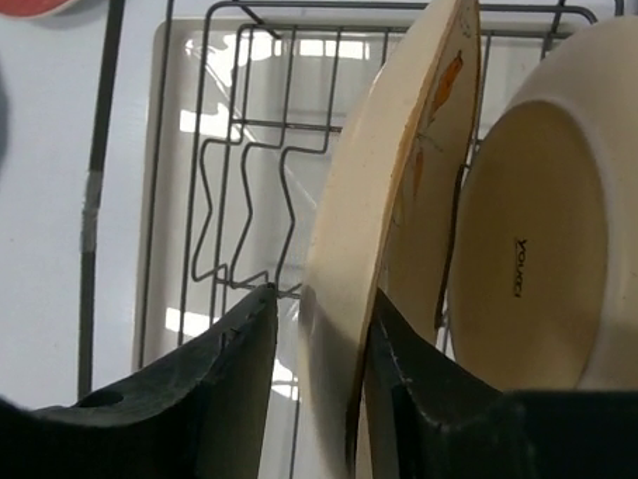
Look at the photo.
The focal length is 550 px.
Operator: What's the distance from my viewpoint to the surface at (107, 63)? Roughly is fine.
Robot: The depth is 29 cm.
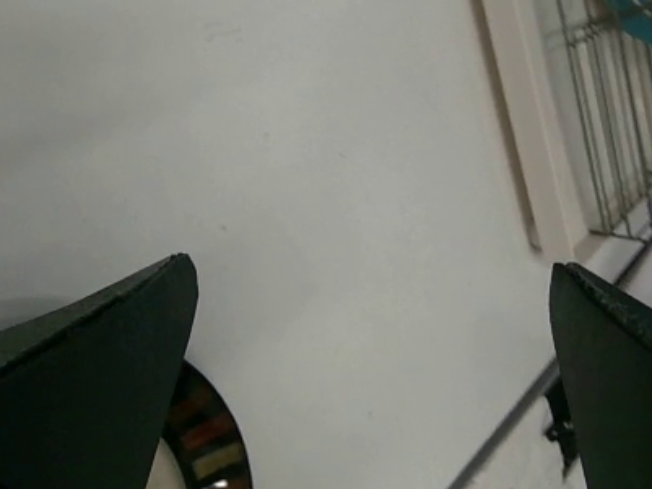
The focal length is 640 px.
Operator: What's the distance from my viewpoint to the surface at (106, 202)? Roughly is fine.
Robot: The depth is 33 cm.
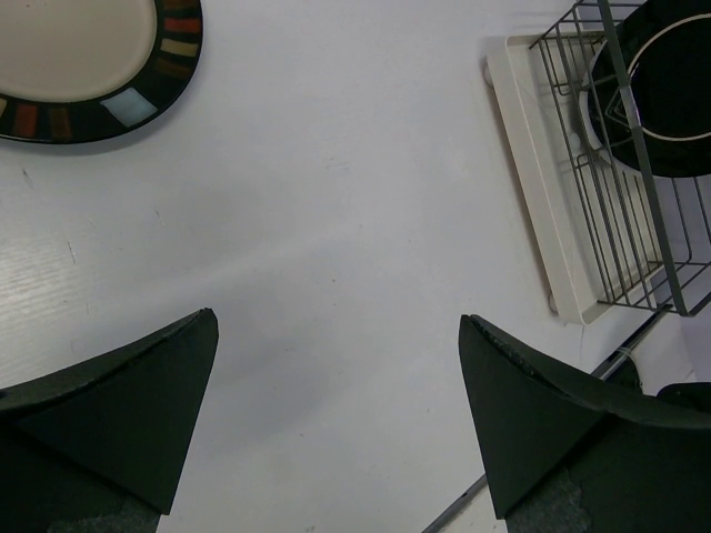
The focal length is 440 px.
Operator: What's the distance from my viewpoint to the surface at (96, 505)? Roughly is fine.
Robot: The depth is 8 cm.
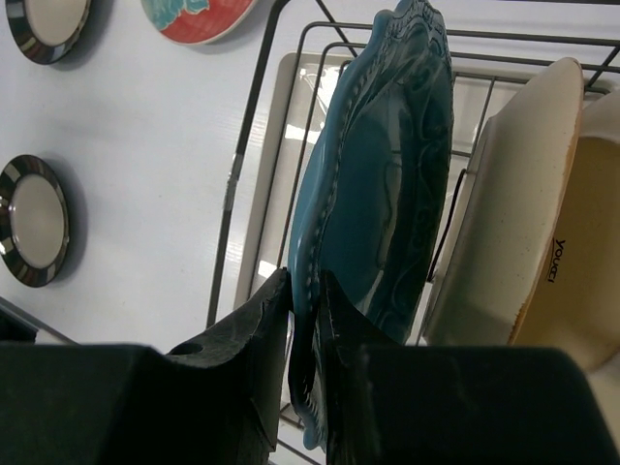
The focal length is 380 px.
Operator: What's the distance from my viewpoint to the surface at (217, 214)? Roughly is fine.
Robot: The depth is 49 cm.
